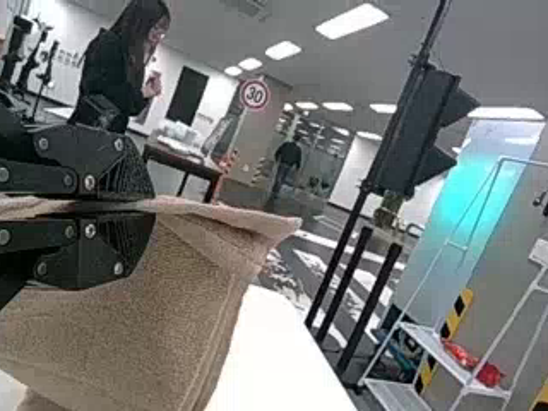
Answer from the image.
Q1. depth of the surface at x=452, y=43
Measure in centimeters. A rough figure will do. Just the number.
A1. 425

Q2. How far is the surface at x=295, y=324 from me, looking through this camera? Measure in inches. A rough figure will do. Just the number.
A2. 31

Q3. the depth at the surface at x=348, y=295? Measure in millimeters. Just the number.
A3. 3899

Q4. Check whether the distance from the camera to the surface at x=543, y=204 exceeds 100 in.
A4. no

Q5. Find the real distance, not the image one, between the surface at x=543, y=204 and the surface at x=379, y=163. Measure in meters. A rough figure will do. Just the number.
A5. 0.88

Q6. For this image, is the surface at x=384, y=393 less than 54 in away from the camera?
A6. no

